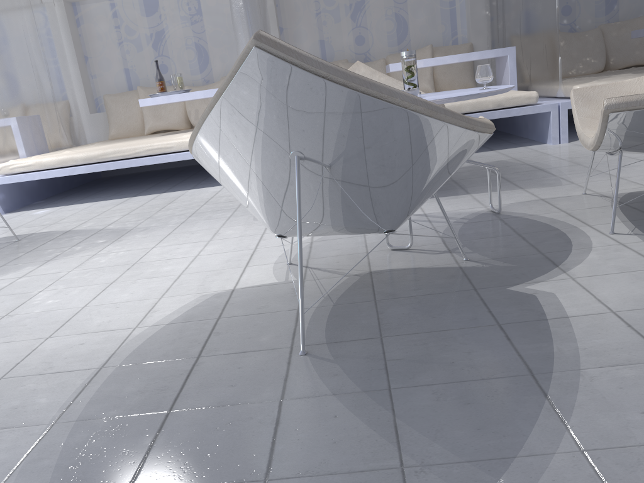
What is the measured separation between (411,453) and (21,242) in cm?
300

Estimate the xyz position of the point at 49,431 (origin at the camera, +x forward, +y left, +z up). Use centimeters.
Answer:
(118, 58, -40)

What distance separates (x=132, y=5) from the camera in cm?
604

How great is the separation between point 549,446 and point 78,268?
2150 millimetres

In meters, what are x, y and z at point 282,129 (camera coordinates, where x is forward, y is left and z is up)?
(1.33, 0.10, 0.27)

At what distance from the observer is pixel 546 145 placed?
4130mm

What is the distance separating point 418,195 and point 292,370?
56 centimetres

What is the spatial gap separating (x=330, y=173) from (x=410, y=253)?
73 centimetres

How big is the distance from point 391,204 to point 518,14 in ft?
13.2

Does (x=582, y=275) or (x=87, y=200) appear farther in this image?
(x=87, y=200)

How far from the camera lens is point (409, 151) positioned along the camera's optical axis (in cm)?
137

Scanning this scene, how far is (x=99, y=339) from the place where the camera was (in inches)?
64.8

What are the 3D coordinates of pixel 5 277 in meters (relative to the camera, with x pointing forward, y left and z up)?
(2.51, 1.43, -0.16)

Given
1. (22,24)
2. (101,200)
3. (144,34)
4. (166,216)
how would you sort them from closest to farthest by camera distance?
(166,216), (101,200), (22,24), (144,34)

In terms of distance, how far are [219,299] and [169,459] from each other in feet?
2.76

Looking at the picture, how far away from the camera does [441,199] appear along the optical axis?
9.32 ft

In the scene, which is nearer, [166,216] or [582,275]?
[582,275]

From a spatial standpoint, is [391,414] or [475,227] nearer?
[391,414]

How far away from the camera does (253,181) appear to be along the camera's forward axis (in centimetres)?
152

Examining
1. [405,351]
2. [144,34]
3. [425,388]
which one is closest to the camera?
[425,388]

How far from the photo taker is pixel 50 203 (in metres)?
4.74

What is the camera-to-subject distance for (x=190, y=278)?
211 centimetres

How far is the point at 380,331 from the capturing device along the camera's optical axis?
1.44 m
